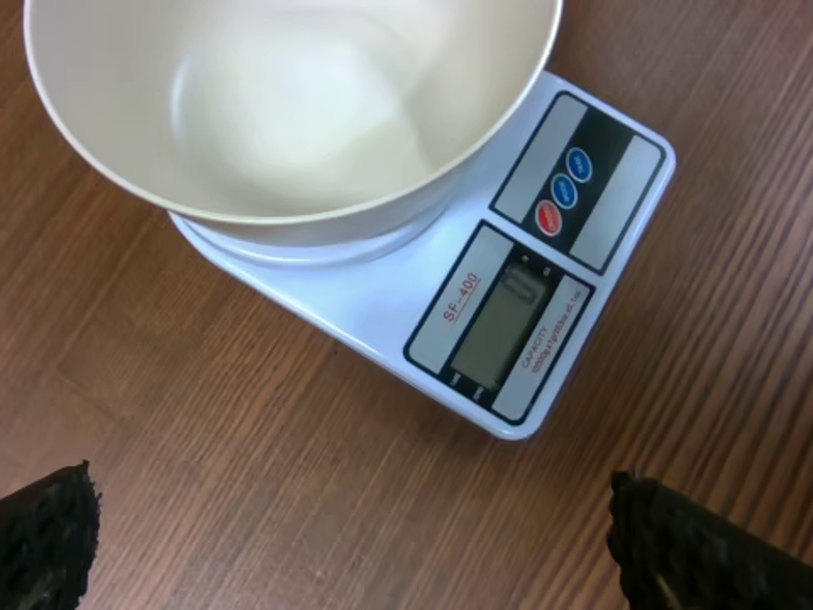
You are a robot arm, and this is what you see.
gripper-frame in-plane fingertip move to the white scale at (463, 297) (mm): right by 41, then down by 24
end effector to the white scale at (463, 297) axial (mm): 134
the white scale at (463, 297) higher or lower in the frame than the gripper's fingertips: higher
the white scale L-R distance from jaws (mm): right by 41
